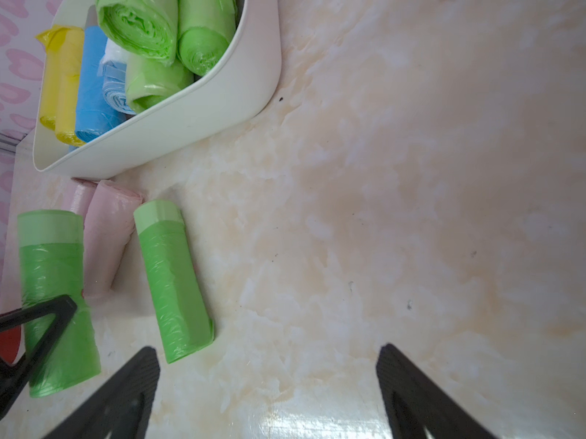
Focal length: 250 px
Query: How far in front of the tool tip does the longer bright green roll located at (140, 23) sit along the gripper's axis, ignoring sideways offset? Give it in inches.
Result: 6.4
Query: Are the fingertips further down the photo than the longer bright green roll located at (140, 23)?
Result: yes
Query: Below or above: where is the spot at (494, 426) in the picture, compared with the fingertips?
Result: below
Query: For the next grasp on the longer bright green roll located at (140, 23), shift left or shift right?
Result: left
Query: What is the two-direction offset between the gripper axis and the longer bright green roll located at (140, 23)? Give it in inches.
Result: left: 3.7, up: 5.1
